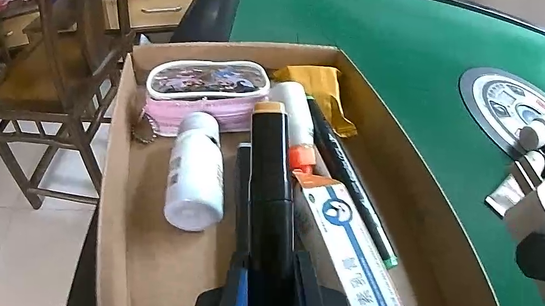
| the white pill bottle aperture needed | 0.03 metres. |
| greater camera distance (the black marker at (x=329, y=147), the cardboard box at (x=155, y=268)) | The black marker. |
